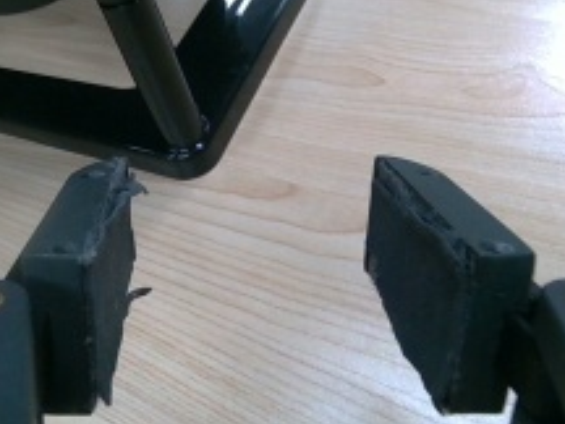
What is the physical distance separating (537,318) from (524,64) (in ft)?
0.553

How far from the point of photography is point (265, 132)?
0.220 metres

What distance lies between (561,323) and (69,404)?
0.201 ft

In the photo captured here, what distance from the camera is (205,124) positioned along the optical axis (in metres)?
0.208

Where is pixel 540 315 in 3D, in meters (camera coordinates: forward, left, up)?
(0.074, -0.031, -0.012)

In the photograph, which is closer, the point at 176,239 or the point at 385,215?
the point at 385,215

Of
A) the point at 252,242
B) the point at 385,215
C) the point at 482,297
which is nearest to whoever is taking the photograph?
the point at 482,297

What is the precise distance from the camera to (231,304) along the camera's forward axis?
0.598 ft

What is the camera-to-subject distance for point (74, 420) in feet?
0.555

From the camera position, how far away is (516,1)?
237 mm

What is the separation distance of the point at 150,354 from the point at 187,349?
12mm

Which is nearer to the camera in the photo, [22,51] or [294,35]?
[294,35]

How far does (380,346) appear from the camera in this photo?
17.0 centimetres

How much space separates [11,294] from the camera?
0.066 metres

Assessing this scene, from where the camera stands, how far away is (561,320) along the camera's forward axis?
6.9 cm

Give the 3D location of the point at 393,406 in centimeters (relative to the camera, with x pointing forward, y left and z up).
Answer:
(16.0, -2.9, -5.2)

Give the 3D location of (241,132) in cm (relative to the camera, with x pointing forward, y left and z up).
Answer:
(22.1, 1.6, 3.1)

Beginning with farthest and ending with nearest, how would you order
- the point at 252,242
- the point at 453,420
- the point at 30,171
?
the point at 30,171 > the point at 252,242 > the point at 453,420

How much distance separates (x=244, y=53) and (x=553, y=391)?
184 mm

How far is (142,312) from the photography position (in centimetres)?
18.5

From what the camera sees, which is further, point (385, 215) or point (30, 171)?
point (30, 171)

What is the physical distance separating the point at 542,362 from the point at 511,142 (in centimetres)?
14.1

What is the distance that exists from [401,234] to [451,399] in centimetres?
2.5
